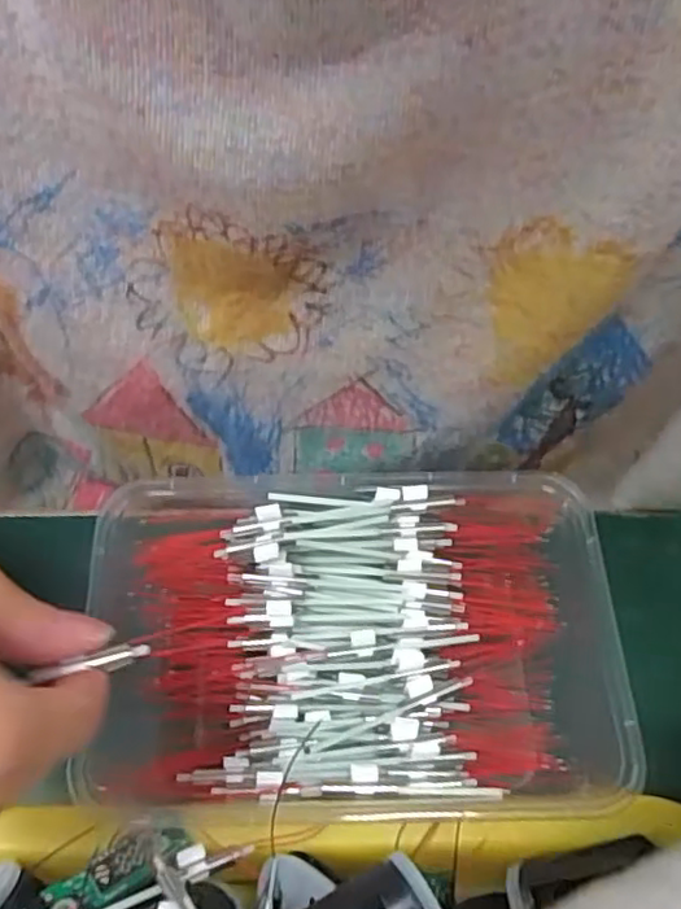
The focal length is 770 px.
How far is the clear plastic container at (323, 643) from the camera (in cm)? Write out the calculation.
Opposite edges: (72, 766), (642, 748)
Physical span: about 19.4 cm
Apparent span = sqrt((642 - 72)^2 + (766 - 748)^2) = 570 px
Distance from the camera = focal length * physical span / apparent span = 770 * 19.4 / 570 = 26.2 cm
